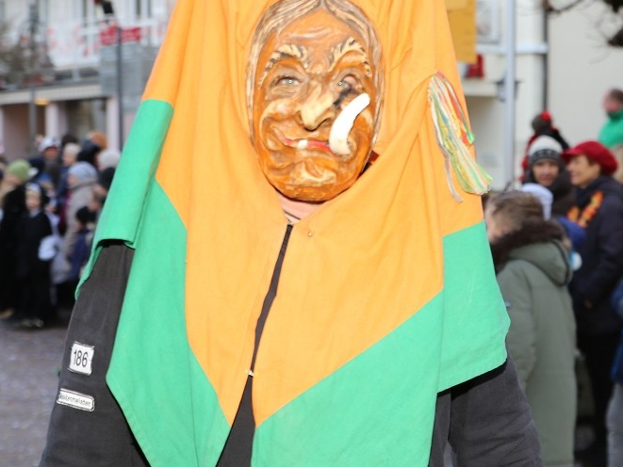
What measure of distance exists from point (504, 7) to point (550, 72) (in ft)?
4.73

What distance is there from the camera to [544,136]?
8.12 metres

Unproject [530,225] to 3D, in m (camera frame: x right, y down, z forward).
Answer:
(1.04, -0.04, 5.48)

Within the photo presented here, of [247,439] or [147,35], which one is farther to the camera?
[147,35]

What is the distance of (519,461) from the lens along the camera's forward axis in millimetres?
2078

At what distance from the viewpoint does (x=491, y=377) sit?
2.09 metres

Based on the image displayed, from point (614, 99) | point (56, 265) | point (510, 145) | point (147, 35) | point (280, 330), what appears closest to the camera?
point (280, 330)

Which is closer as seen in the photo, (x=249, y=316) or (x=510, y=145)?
(x=249, y=316)

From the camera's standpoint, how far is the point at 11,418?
8.45 m

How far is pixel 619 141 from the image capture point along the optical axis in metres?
9.87

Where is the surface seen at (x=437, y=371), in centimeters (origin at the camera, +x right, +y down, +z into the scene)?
(21, 23, 190)

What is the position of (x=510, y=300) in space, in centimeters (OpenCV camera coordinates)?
(92, 31, 535)

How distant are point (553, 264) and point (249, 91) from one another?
3746mm

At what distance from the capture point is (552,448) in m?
5.44

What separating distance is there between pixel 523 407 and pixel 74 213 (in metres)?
9.80

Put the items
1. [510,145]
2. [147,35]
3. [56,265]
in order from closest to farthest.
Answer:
[56,265], [510,145], [147,35]

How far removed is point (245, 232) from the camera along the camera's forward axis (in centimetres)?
191

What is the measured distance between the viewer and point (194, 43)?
79.8 inches

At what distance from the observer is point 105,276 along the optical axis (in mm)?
1993

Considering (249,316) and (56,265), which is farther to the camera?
(56,265)

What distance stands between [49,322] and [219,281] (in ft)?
36.1

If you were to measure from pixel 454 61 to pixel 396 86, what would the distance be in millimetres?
165

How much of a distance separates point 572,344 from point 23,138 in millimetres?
31388
